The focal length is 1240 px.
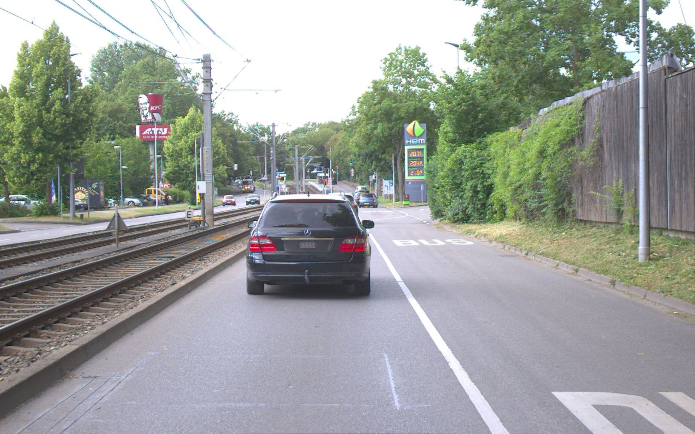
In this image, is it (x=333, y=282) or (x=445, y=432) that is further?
(x=333, y=282)

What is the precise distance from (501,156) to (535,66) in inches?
207

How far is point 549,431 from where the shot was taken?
310 inches

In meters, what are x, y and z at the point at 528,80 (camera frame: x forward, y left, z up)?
(48.03, -7.11, 5.07)

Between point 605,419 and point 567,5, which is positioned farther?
point 567,5

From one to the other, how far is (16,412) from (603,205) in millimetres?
23174

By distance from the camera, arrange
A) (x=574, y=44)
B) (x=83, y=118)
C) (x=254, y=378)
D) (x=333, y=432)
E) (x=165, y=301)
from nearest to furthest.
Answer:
(x=333, y=432) → (x=254, y=378) → (x=165, y=301) → (x=574, y=44) → (x=83, y=118)

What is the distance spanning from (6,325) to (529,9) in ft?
122

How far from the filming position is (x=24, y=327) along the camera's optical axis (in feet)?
46.2

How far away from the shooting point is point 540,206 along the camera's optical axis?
35116mm

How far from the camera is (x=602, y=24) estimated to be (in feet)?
157

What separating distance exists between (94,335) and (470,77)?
40789 millimetres

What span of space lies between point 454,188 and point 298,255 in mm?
36123

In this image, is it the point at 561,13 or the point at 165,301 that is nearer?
the point at 165,301

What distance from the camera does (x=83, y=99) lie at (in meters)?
76.7

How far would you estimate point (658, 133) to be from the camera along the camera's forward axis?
24.4 m

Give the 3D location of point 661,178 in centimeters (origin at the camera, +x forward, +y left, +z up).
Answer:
(2163, -552, 60)

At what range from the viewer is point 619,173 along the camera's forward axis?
92.0 ft

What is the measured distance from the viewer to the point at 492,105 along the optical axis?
161 ft

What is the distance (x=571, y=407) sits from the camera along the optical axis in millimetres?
8800

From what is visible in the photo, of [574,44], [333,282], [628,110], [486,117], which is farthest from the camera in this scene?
[486,117]

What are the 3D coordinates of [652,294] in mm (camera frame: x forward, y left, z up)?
(17905, -4430, -1179)

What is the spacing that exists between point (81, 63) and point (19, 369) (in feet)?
224
